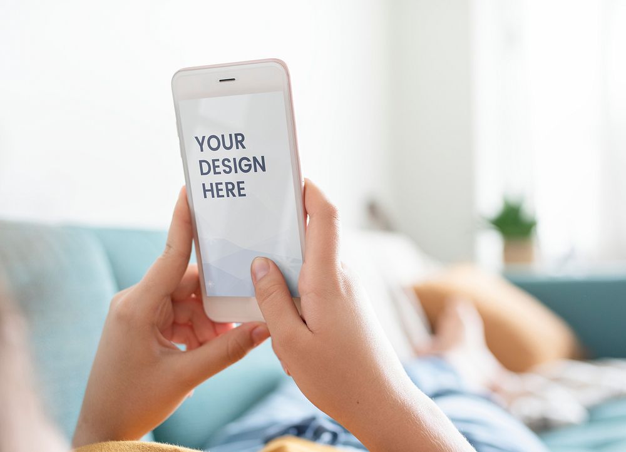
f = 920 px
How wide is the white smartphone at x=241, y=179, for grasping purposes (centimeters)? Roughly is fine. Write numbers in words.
six centimetres

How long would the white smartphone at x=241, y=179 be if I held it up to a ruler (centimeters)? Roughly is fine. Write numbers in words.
thirteen centimetres

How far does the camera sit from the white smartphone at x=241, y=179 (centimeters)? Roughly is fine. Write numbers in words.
forty-seven centimetres

